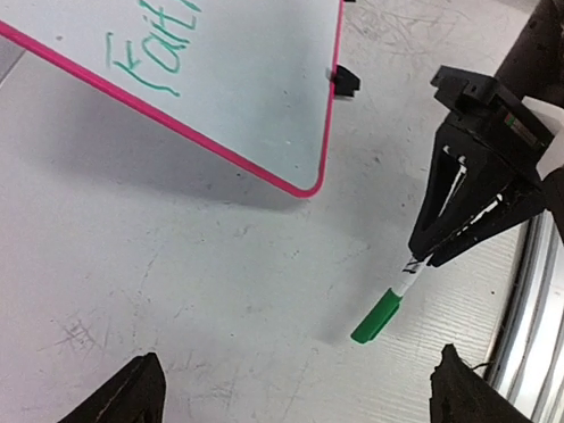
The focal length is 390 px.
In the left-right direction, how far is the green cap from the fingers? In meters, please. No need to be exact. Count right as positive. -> 0.05
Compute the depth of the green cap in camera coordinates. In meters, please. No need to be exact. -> 0.23
